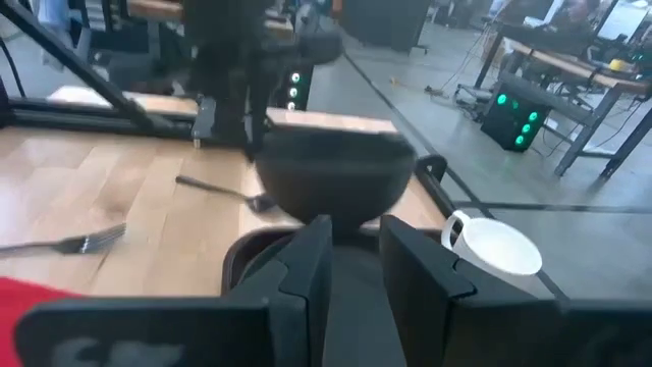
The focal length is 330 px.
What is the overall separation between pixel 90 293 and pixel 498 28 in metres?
4.10

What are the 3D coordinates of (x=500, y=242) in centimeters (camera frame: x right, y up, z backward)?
(19.8, -6.8, -36.9)

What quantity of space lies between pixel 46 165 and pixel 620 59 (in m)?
3.77

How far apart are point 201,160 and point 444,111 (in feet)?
11.44

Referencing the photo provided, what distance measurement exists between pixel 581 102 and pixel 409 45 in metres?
2.58

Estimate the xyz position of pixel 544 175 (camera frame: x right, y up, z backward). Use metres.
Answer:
(1.852, 0.050, -2.760)

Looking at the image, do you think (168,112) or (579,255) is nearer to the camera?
(168,112)

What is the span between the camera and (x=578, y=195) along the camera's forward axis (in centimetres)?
258.1

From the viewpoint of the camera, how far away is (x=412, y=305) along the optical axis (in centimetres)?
7.9

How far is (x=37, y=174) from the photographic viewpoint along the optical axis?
1.457ft

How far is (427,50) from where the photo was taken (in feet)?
16.22

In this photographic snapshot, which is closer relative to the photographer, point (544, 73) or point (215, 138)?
point (215, 138)

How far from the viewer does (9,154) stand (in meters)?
0.47

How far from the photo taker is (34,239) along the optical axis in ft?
1.18

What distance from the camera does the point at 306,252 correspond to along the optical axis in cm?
7.7

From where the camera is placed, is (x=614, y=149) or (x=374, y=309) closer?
(x=374, y=309)

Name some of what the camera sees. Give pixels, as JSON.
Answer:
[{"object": "bowl", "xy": [331, 184]}]

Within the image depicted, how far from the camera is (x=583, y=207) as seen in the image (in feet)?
8.01
